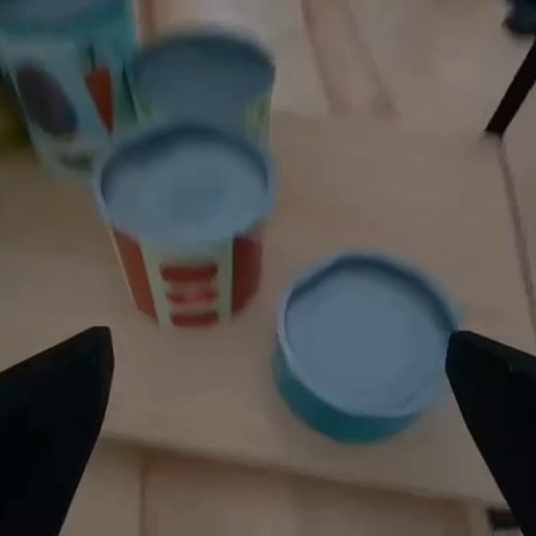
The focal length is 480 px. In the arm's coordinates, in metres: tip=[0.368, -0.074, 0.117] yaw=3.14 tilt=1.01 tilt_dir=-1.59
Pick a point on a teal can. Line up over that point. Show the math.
Teal can: pixel (365, 346)
Spot straight below the gripper: (272, 461)
Gap right in the image ≈ 0.034 m
Gap up in the image ≈ 0.036 m
Image right, in the arm's axes = (cos(yaw), sin(yaw)) = (cos(3.14), sin(3.14)) = (-1.000, 0.002)
Image up, in the arm's axes = (-sin(yaw), cos(yaw)) = (-0.002, -1.000)
Move = gap right * image right + gap up * image up = 0.034 * (-1.000, 0.002) + 0.036 * (-0.002, -1.000) = (-0.034, -0.036) m
Goal = tip + move = (0.368, -0.074) + (-0.034, -0.036) = (0.334, -0.110) m
Distance to move = sqrt((-0.034)^2 + (-0.036)^2) = 0.050 m
Lined up to begin with (within 0.02 m)? 0.050 >= 0.02, so no
